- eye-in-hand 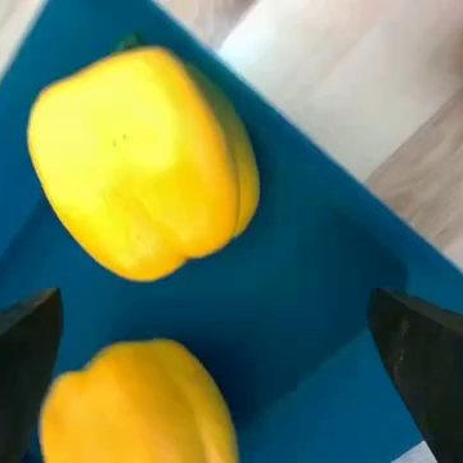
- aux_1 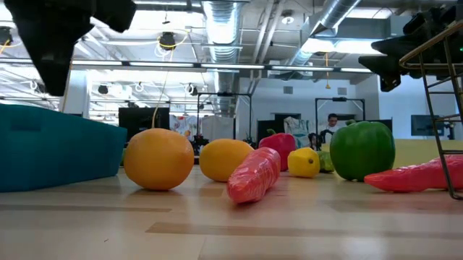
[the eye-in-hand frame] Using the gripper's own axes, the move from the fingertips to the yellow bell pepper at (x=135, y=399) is 3 cm to the left, 7 cm down and 4 cm forward.
